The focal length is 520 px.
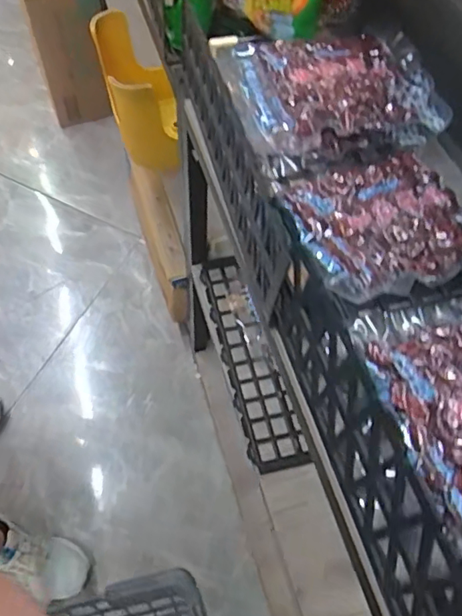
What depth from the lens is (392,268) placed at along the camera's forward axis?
0.467 meters

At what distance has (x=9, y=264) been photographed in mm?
1470

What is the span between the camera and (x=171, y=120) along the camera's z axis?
3.820 feet

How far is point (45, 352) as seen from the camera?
1346 millimetres

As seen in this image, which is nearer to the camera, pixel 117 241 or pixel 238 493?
pixel 238 493

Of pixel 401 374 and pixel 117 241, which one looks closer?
pixel 401 374

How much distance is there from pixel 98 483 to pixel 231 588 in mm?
353

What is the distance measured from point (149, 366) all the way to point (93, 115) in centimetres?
93.9

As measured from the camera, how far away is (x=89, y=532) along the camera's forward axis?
43.89 inches

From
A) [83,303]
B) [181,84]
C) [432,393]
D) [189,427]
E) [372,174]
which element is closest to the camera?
[432,393]

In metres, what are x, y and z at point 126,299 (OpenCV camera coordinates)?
(-0.296, -0.029, 1.434)

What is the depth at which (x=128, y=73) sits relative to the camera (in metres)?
1.091

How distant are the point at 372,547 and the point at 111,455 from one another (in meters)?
0.942

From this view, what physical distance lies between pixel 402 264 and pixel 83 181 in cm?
141.7

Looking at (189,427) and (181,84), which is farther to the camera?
(189,427)

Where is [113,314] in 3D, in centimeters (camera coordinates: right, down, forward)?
(-32.6, 1.2, 141.3)

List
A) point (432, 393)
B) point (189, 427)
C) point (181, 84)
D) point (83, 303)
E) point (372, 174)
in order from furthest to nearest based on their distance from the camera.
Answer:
point (83, 303) → point (189, 427) → point (181, 84) → point (372, 174) → point (432, 393)

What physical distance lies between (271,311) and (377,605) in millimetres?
229

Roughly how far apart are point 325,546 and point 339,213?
0.478 meters

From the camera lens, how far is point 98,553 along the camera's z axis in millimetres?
1094

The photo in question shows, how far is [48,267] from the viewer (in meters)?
1.486

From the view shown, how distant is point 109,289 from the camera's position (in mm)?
1454

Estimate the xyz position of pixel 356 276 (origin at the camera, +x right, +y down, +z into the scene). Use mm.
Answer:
(106, -29, 450)
